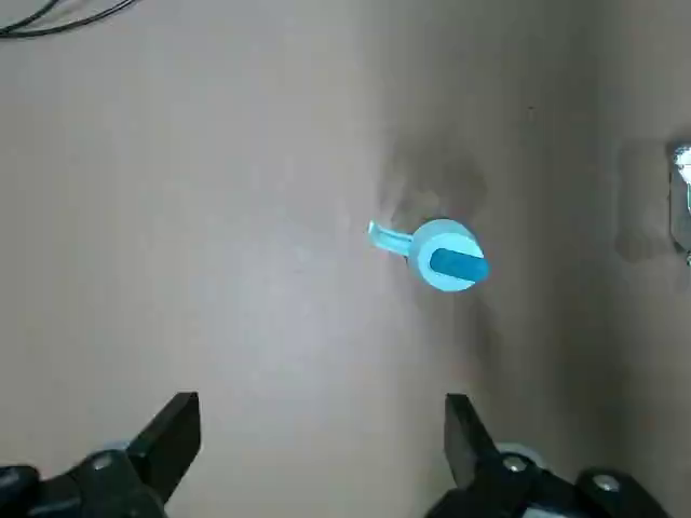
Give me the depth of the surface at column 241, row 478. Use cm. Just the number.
64.5
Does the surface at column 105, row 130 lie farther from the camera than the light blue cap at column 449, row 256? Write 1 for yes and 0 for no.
1
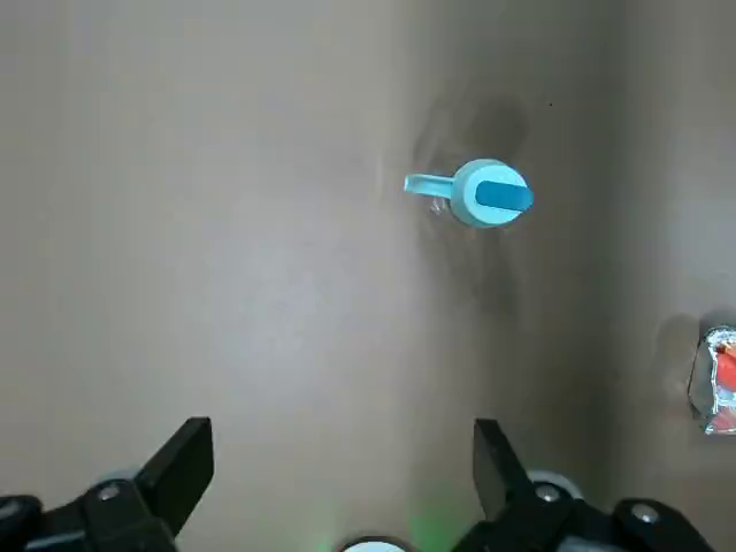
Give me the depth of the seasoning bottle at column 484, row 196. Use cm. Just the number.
40.1
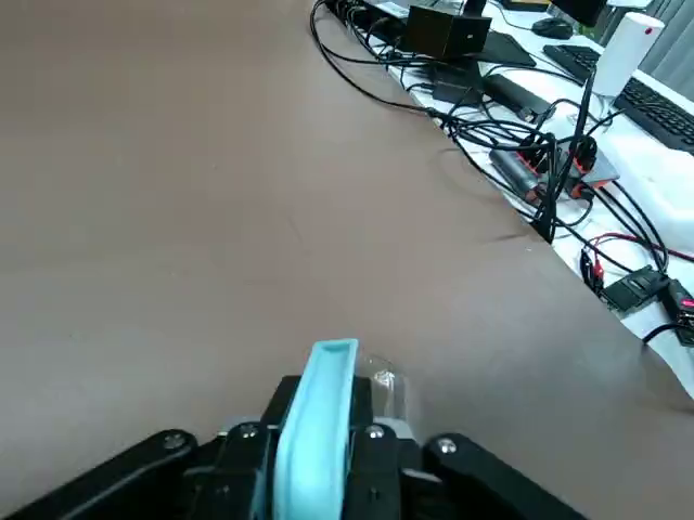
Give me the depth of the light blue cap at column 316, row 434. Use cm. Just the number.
11.2
